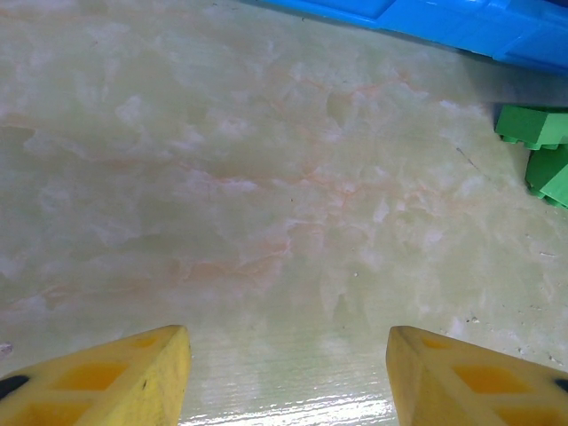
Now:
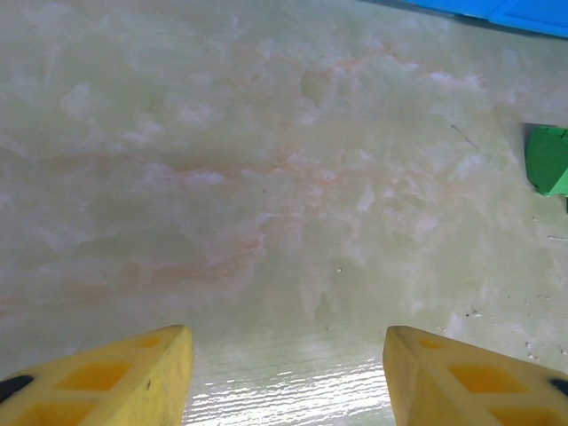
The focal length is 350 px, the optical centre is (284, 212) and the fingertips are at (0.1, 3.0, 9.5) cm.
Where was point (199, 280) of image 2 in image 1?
[232, 278]
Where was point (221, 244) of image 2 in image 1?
[252, 246]
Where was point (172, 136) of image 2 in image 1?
[213, 146]
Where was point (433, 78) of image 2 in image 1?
[441, 105]
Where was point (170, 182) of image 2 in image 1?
[210, 187]
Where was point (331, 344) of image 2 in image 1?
[347, 342]
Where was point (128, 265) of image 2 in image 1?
[169, 261]
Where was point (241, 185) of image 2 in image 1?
[272, 193]
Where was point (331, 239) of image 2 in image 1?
[349, 245]
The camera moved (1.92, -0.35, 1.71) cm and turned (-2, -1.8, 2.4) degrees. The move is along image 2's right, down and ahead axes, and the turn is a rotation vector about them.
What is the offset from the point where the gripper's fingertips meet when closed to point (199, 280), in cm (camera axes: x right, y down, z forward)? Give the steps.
Same point in image 1: (232, 278)
Lens distortion: small
Corrected for the turn = (232, 278) rotated by (2, 1.8, -2.4) degrees = (246, 267)
Disparity in x = 246 - 199 = 47 px
Pixels from centre = 246 - 284 = -38 px
Depth = (focal length * move right - pixels from centre * move ahead) / disparity = (350 * 1.92 - (-38) * 1.71) / 47 = (672 - (-64.98)) / 47 = 736.98 / 47 = 15.7 cm
Right of the camera = (x - centre x) * depth / focal length = (199 - 284) * 15.7 / 350 = -3.8 cm
Down from the camera = (y - centre y) * depth / focal length = (280 - 212) * 15.7 / 350 = 3.1 cm
From the fingertips = (right, down, depth) - fingertips = (-3.8, 3.1, 15.7) - (0.1, 3.0, 9.5) = (-3.9, 0.1, 6.2) cm
Is that point where the fingertips would close? no
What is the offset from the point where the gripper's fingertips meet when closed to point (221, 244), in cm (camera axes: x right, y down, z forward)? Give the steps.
Same point in image 1: (252, 246)
Lens distortion: small
Corrected for the turn = (252, 246) rotated by (2, 1.8, -2.4) degrees = (264, 235)
Disparity in x = 264 - 221 = 43 px
Pixels from centre = 264 - 284 = -20 px
Depth = (focal length * move right - pixels from centre * move ahead) / disparity = (350 * 1.92 - (-20) * 1.71) / 43 = (672 - (-34.2)) / 43 = 706.2 / 43 = 16.4 cm
Right of the camera = (x - centre x) * depth / focal length = (221 - 284) * 16.4 / 350 = -3.0 cm
Down from the camera = (y - centre y) * depth / focal length = (244 - 212) * 16.4 / 350 = 1.5 cm
From the fingertips = (right, down, depth) - fingertips = (-3.0, 1.5, 16.4) - (0.1, 3.0, 9.5) = (-3.1, -1.5, 6.9) cm
Is that point where the fingertips would close? no
